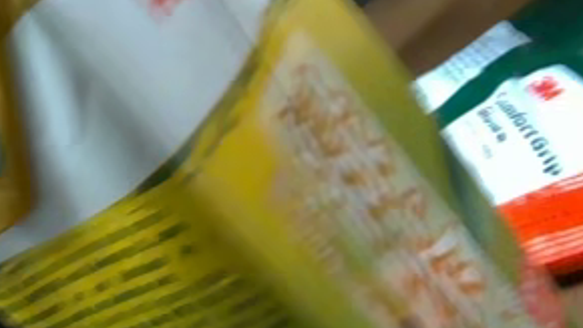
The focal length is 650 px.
Going by depth from the camera, is pixel x=374, y=11 the nearer one relative to pixel x=141, y=210?
A. Yes
B. No
B
How far off is pixel x=559, y=216 from whoever took this picture?
A. 0.342 meters
B. 0.169 meters
C. 0.084 meters
B
Tell me the distance between pixel x=559, y=216 and pixel x=97, y=228.
A. 0.139 meters
B. 0.306 meters
A
